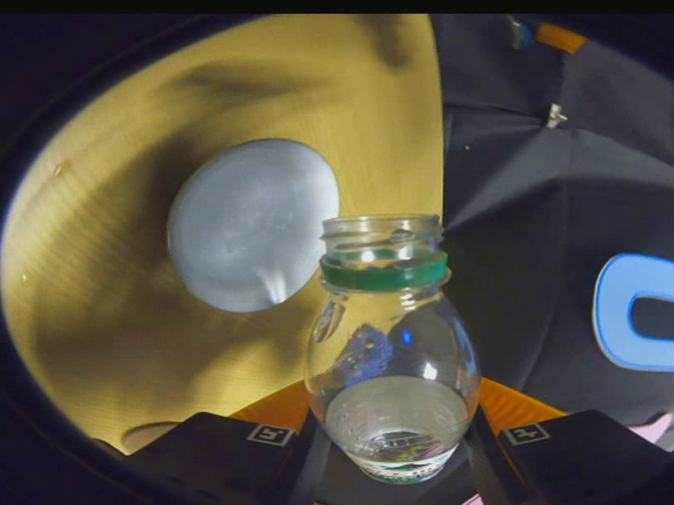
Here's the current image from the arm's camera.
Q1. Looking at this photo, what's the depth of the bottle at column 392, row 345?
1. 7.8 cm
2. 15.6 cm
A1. 1

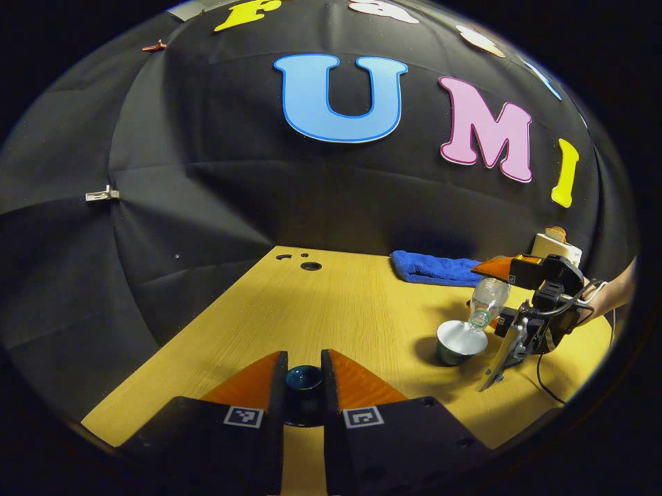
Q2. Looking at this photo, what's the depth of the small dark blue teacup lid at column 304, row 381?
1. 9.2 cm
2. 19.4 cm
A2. 1

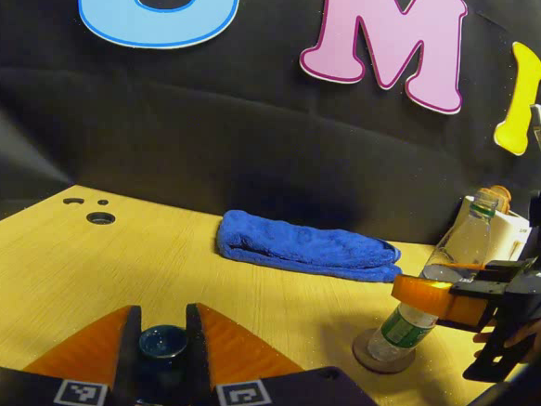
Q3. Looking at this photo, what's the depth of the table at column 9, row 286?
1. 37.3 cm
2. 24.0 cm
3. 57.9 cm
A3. 2

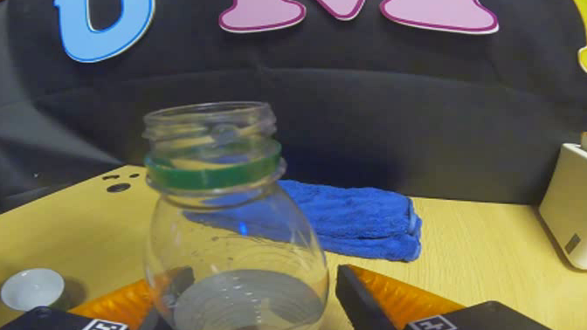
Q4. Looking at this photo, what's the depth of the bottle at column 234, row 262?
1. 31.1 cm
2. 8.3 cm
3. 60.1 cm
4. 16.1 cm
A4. 2

